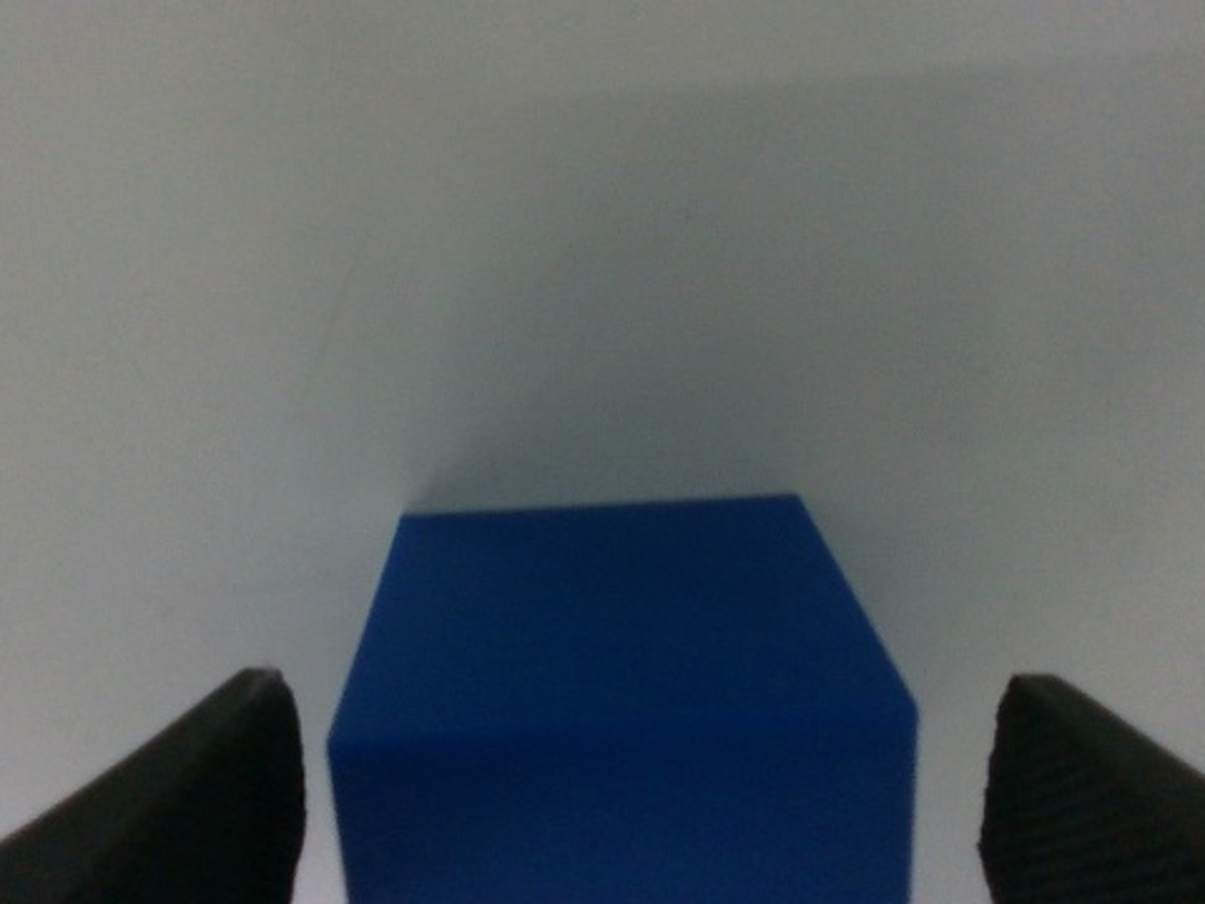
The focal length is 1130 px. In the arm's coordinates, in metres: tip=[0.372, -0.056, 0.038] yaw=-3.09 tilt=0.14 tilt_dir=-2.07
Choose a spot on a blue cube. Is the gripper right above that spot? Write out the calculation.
Blue cube: at (623, 729)
Going straight down, the gripper lands at: (640, 764)
Offset right in the image ~ -0.004 m
Offset up in the image ~ 0.014 m
Image right, in the arm's axes = (cos(yaw), sin(yaw)) = (cos(-3.09), sin(-3.09)) = (-0.999, -0.052)
Image up, in the arm's axes = (-sin(yaw), cos(yaw)) = (0.052, -0.999)
Move = offset right * image right + offset up * image up = -0.004 * (-0.999, -0.052) + 0.014 * (0.052, -0.999) = (0.005, -0.014) m
Target = tip + move = (0.372, -0.056) + (0.005, -0.014) = (0.377, -0.070) m
Distance to move = sqrt(0.005**2 + (-0.014)**2) = 0.015 m
Lined up (within 0.02 m)? 0.015 < 0.02, so yes
